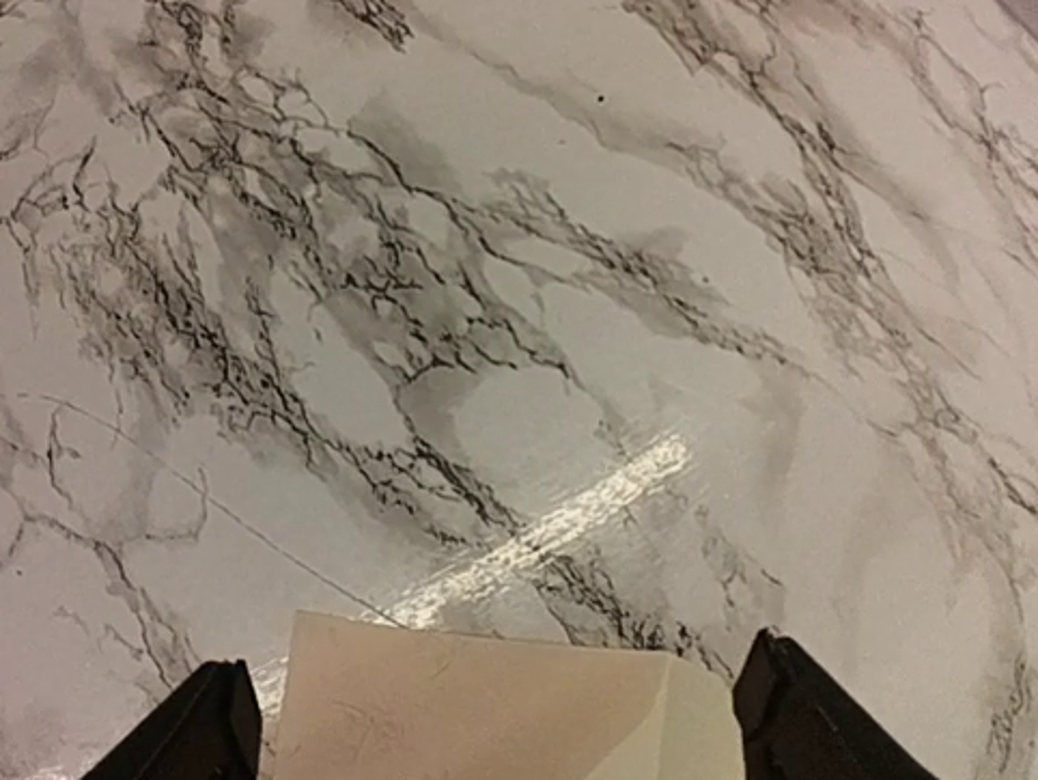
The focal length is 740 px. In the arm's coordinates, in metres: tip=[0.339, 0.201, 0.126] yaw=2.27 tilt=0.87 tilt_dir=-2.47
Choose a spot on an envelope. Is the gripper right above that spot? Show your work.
Envelope: at (423, 740)
Going straight down, the gripper lands at: (468, 669)
Offset right in the image ≈ -0.014 m
Offset up in the image ≈ -0.021 m
Image right, in the arm's axes = (cos(yaw), sin(yaw)) = (cos(2.27), sin(2.27)) = (-0.644, 0.765)
Image up, in the arm's axes = (-sin(yaw), cos(yaw)) = (-0.765, -0.644)
Move = offset right × image right + offset up × image up = -0.014 × (-0.644, 0.765) + (-0.021) × (-0.765, -0.644) = (0.025, 0.003) m
New position = tip + move = (0.339, 0.201) + (0.025, 0.003) = (0.364, 0.204) m
Length of the move = √(0.025² + 0.003²) = 0.025 m
Lined up (within 0.02 m)? 0.025 ≥ 0.02, so no
